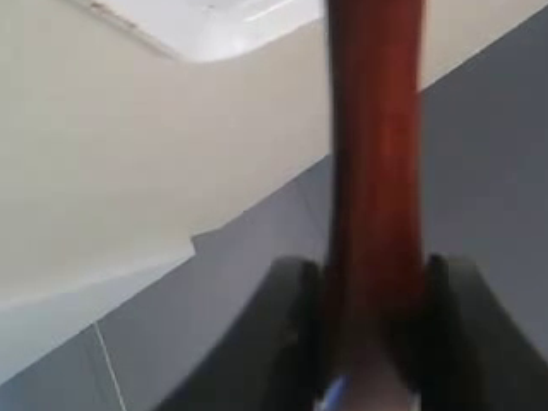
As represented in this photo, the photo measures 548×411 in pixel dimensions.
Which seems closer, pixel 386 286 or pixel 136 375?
pixel 386 286

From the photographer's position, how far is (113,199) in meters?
0.550

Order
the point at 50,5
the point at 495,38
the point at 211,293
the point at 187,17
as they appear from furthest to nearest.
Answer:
the point at 211,293
the point at 495,38
the point at 187,17
the point at 50,5

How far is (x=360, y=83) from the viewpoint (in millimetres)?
90

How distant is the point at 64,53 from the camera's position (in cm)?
31.9

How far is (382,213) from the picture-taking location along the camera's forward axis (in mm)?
99

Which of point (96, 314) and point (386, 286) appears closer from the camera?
point (386, 286)

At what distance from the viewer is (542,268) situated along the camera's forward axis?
678mm

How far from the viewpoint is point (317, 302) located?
0.363 feet

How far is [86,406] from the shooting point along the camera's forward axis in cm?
156.5

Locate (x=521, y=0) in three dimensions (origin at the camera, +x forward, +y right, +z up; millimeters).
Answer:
(507, 155, 127)

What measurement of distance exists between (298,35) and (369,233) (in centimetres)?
30.9

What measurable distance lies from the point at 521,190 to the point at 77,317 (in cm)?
46.5

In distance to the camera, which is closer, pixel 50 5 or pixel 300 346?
pixel 300 346

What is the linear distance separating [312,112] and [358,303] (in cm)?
44.8

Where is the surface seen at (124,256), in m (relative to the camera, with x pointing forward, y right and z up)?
(0.740, -0.123, -0.040)

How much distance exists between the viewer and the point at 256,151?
59.1 cm

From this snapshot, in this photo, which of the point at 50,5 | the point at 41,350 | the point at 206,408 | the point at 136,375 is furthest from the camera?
the point at 136,375

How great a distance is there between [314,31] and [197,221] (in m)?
0.364

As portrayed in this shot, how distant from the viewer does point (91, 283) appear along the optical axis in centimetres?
75.1

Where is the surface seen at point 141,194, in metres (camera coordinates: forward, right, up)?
(0.565, -0.085, 0.008)
